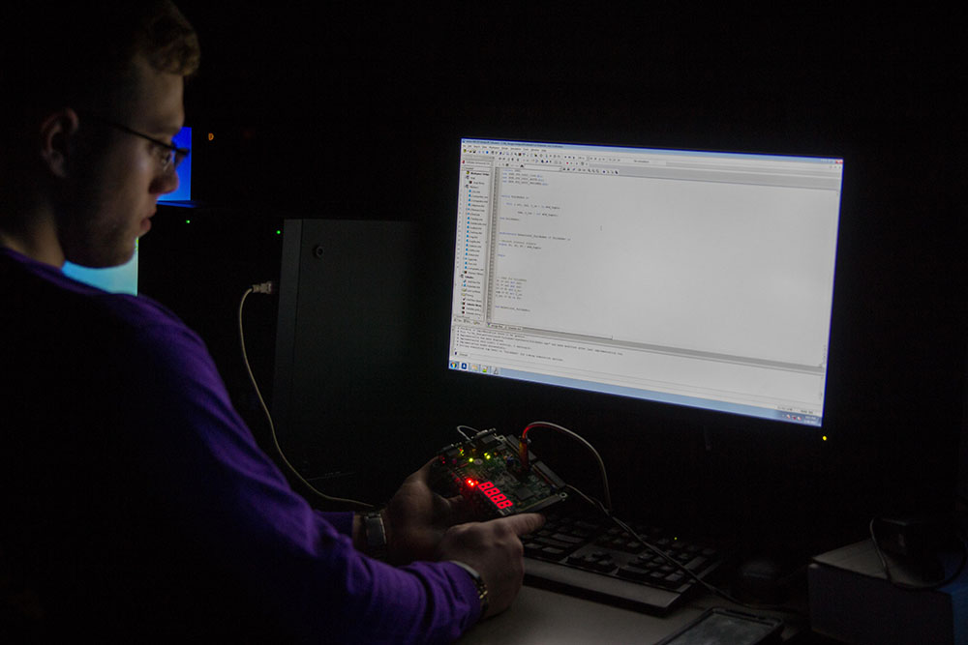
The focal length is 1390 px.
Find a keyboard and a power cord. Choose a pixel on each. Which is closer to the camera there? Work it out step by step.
Keyboard: pixel (615, 560), depth ≈ 154.5 cm
Power cord: pixel (265, 408), depth ≈ 170.4 cm
Compare the depths: 154.5 < 170.4
Closer: keyboard
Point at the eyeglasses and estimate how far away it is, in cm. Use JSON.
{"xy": [161, 148], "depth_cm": 138.6}
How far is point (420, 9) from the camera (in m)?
1.85
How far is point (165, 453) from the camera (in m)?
1.26
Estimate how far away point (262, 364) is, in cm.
171.6
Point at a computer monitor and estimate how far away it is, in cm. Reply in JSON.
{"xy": [650, 275], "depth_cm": 166.9}
